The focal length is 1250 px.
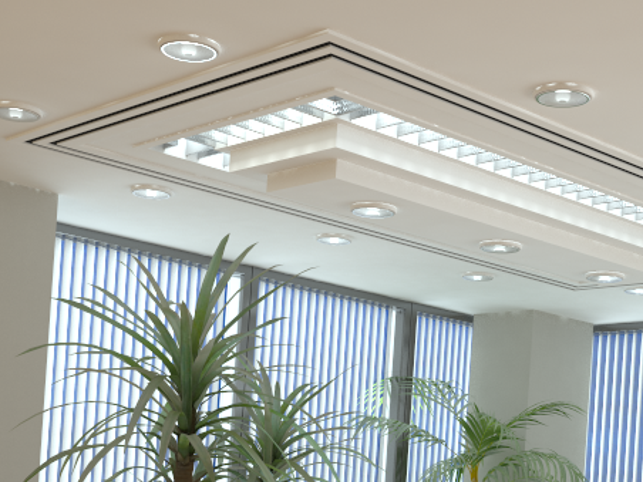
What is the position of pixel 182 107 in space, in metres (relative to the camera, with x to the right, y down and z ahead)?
(-0.57, -0.53, 5.31)

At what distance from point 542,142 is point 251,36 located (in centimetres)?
153

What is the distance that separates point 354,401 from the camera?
372 inches

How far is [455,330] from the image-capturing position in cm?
1031

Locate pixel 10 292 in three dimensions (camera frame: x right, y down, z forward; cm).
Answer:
(-166, 27, 675)

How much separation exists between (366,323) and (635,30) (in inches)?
219

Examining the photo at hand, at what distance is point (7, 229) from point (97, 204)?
0.60m

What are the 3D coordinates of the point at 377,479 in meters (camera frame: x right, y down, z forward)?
(0.44, 1.82, 9.52)

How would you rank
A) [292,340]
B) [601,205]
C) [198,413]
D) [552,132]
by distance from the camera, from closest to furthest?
[198,413] < [552,132] < [601,205] < [292,340]

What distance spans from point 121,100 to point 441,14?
161 cm

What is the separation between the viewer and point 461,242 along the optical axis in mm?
6690

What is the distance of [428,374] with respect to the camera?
398 inches

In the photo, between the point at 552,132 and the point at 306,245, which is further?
the point at 306,245

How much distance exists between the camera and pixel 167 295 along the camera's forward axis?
27.7ft

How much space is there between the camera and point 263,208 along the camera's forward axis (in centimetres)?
698

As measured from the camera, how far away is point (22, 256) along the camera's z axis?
22.4 feet

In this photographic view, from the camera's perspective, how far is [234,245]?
811cm

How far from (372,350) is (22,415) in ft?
11.7

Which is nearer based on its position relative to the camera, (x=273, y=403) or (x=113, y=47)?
(x=273, y=403)

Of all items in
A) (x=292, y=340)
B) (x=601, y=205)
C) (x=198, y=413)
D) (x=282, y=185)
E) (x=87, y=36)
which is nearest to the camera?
(x=198, y=413)

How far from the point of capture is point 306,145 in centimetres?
555

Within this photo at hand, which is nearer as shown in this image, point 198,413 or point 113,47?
point 198,413

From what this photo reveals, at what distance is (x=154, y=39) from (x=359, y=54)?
2.36ft
